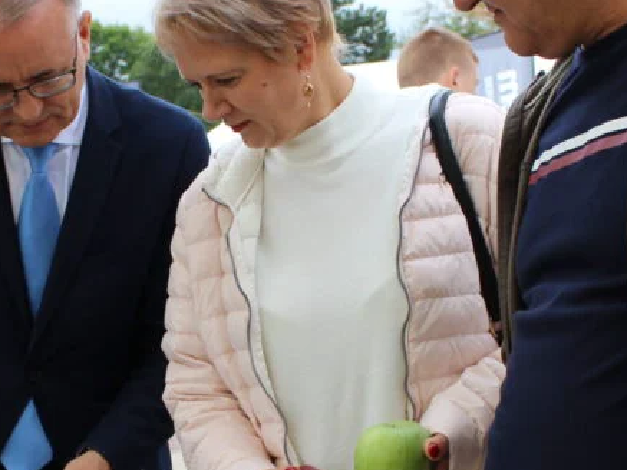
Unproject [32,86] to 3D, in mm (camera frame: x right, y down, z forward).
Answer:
(-472, -248, 2165)

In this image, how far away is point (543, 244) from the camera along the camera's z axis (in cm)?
138

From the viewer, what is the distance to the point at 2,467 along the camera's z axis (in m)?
2.28

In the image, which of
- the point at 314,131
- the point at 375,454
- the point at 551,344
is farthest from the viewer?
the point at 314,131

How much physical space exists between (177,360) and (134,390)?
20cm

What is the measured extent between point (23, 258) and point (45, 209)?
10 centimetres

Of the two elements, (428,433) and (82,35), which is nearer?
(428,433)

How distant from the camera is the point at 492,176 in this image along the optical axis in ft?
6.49

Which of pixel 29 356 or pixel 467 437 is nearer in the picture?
pixel 467 437

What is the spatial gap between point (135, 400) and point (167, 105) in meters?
0.58

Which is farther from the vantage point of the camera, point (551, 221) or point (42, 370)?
point (42, 370)

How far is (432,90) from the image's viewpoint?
2.14m

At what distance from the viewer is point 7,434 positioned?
7.42 ft

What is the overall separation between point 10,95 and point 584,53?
43.3 inches

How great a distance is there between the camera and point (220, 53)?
1.94 metres

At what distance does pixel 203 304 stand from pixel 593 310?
896mm

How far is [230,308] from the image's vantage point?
2.03 meters

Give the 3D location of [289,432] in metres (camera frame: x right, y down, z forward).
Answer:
(-0.04, 0.31, 2.02)

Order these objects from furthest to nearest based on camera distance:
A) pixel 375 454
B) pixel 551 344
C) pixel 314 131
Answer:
1. pixel 314 131
2. pixel 375 454
3. pixel 551 344

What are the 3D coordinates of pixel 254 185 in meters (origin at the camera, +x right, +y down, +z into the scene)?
(-0.09, -0.08, 2.07)

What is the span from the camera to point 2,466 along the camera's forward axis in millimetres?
2279

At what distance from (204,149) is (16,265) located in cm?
42

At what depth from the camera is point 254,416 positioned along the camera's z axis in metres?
2.04
